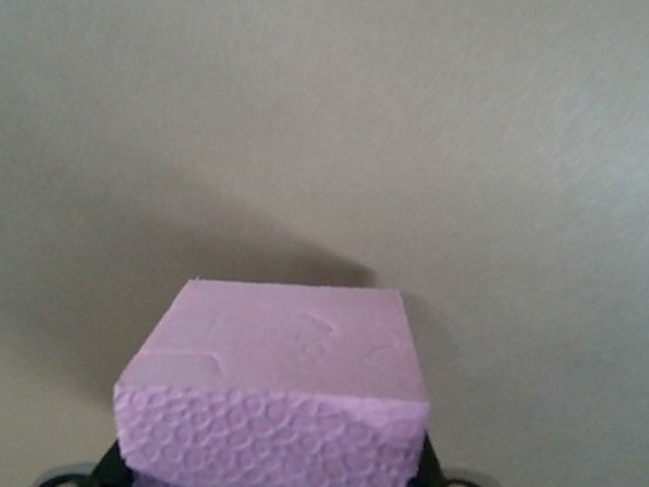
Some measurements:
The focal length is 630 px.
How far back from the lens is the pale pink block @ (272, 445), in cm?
12.3 cm

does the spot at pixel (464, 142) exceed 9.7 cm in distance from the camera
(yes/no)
yes

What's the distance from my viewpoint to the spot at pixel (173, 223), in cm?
18.8 cm

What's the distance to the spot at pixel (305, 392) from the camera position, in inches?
4.7 in

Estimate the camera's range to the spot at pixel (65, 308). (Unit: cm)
19.8 cm

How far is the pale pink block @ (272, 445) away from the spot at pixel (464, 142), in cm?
10.0 cm

